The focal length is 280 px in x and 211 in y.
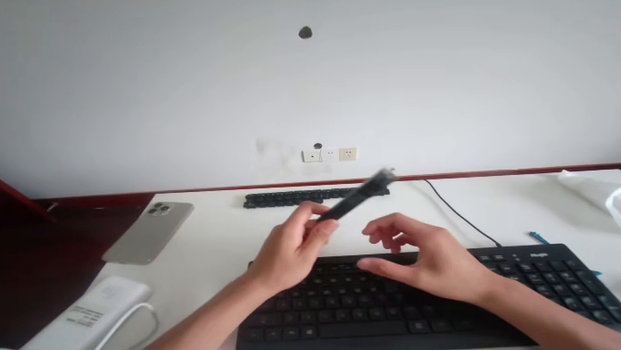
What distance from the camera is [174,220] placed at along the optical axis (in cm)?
47.3

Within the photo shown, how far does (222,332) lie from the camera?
24.6 centimetres

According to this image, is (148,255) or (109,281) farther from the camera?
(148,255)

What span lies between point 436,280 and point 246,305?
0.192 metres

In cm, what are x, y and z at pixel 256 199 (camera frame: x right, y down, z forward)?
(-9.9, 6.2, 50.6)

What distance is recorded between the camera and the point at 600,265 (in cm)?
32.3

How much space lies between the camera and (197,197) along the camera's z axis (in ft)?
1.742

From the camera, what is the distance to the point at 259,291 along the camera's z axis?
26.3cm

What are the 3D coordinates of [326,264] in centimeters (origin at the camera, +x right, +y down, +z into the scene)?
(2.1, 16.1, 35.3)

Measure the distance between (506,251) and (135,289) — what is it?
480 millimetres

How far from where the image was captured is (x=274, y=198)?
0.504 metres

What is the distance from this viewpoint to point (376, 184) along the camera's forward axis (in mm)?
264

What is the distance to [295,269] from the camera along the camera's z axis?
27.3 cm

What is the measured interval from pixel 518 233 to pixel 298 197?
355 millimetres

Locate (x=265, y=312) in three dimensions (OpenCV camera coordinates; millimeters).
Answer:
(-52, 207, 286)

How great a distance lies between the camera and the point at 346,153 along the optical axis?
1.387m

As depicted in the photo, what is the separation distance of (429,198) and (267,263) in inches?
12.96

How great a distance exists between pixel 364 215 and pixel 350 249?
0.112 metres

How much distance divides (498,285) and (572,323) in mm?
66
